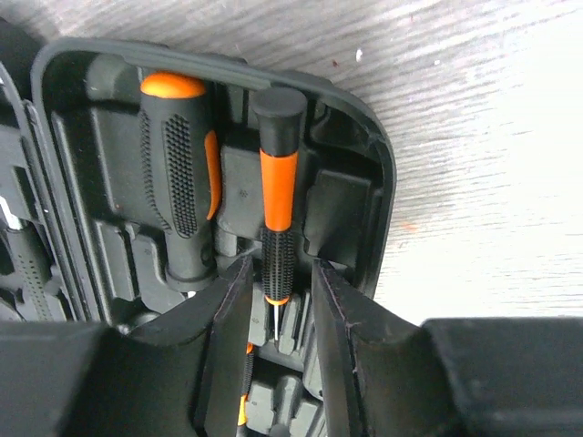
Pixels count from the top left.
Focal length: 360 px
Quick sanity check: the large screwdriver seen at (x=178, y=182) more than 20 cm out from the camera? Answer yes or no.
No.
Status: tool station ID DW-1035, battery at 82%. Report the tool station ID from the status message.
DW-1035
In terms of distance from the camera, does the point at (x=67, y=142) exceed the case seen at (x=364, y=209)? Answer yes or no.
Yes.
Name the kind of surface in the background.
A pale, worn wood-like surface.
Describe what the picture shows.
A gripper's two dark fingers are over a black molded case holding orange-and-black screwdrivers.
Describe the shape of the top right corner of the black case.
It is rounded, with a smooth curved rim.
Between the case seen at (x=364, y=209) and the point at (x=67, y=142), what's the distance, in centimeters?
12.5 cm.
How much distance separates the camera from the small orange-and-black driver seen at (x=278, y=201), in centimeters?
11.5 cm.
